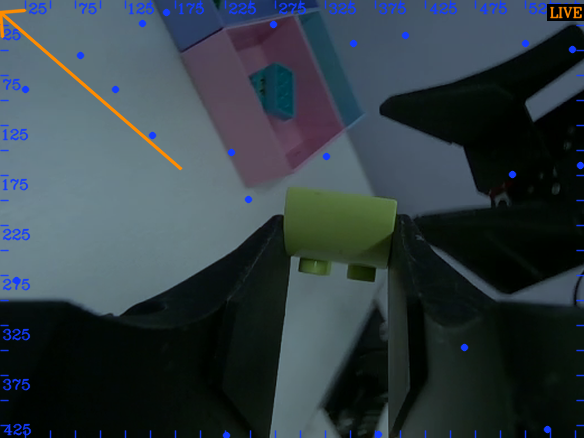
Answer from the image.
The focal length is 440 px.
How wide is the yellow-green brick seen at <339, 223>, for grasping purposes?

0.020 m.

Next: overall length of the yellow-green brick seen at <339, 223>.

0.030 m.

